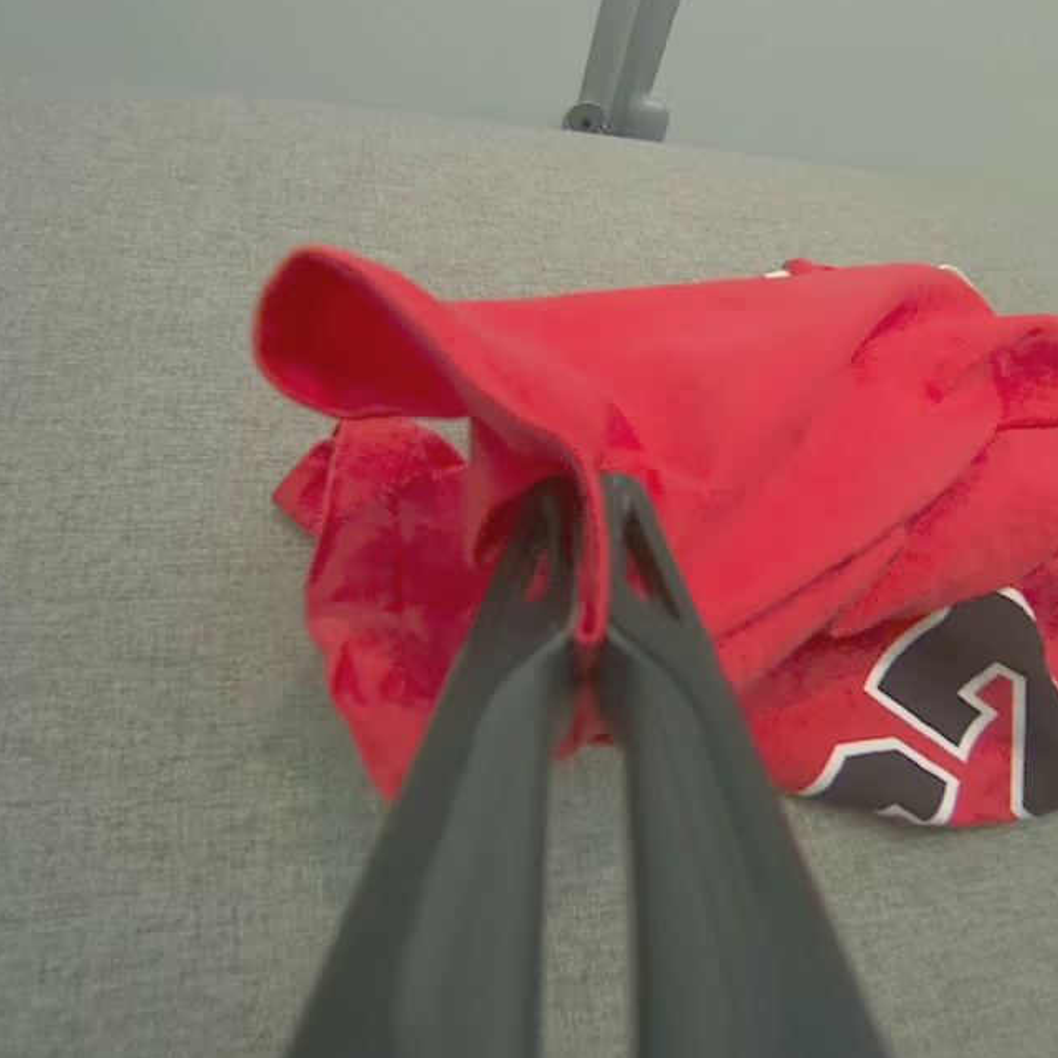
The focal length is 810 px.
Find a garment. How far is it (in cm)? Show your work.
Pixel: (1042, 529)
Edges: (879, 811), (891, 267)
Size in pixels = sqrt((891 - 879)**2 + (811 - 267)**2) = 544 px
Actual size ~ 13.2 cm
Distance from the camera = focal length * actual size / size in pixels = 810 * 13.2 / 544 = 19.7 cm
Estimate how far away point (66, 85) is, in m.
0.32
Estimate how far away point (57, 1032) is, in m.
0.14
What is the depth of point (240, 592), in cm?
18.7
